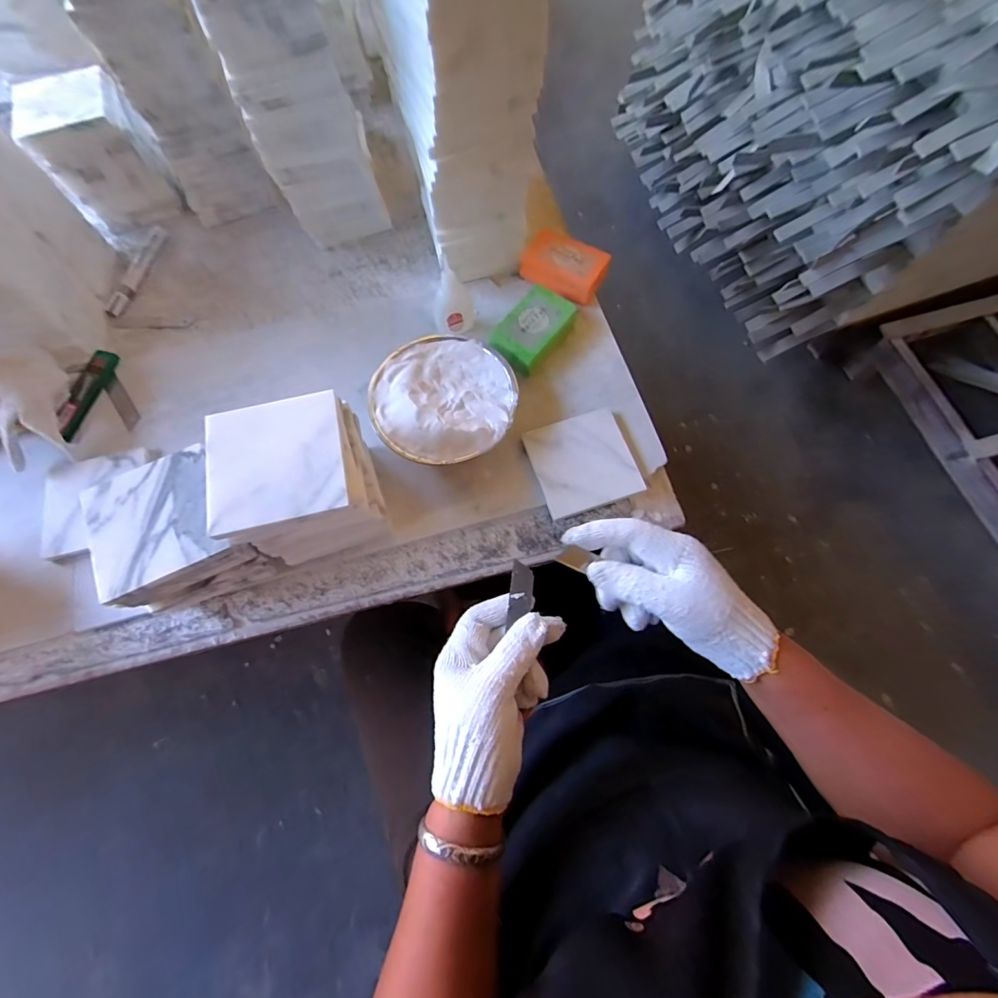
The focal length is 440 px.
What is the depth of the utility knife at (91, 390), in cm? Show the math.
Edge pixels: (115, 354), (60, 434)
Real size parallel to the image plane ≈ 11.0 cm
Size in the image = √((115 − 60)² + (434 − 354)²) = 97 px
Depth = focal length × real size ÷ size in the image = 440 × 11.0 ÷ 97 = 49.9 cm
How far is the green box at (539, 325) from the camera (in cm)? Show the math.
Edge pixels: (575, 304), (514, 370)
Real size parallel to the image plane ≈ 10.3 cm
Size in the image = √((575 − 514)² + (370 − 304)²) = 90 px
Depth = focal length × real size ÷ size in the image = 440 × 10.3 ÷ 90 = 50.4 cm
